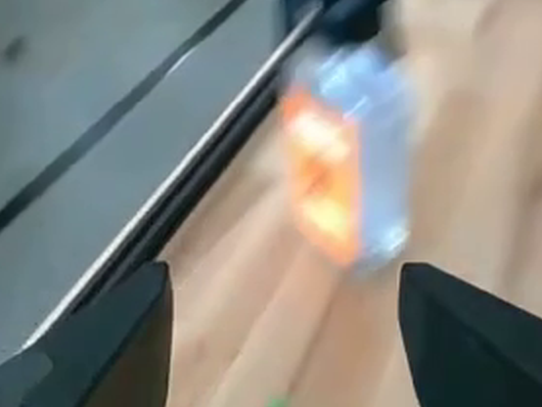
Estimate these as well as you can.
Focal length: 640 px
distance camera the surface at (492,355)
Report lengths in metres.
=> 0.077 metres
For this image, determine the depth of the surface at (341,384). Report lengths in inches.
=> 15.2 inches
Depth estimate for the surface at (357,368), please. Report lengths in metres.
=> 0.394 metres
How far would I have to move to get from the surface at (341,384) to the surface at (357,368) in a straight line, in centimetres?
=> 1.4 centimetres
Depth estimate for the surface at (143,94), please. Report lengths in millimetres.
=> 2217 millimetres
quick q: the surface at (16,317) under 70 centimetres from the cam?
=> no
